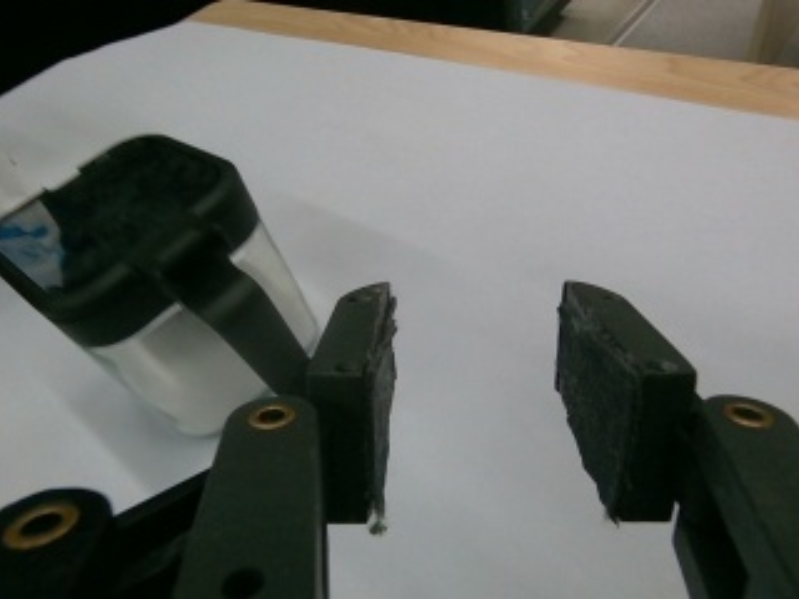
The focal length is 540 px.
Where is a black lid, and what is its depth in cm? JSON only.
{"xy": [153, 205], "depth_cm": 17.2}
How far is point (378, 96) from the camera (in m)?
0.372
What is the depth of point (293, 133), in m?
0.361
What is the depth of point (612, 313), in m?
0.089
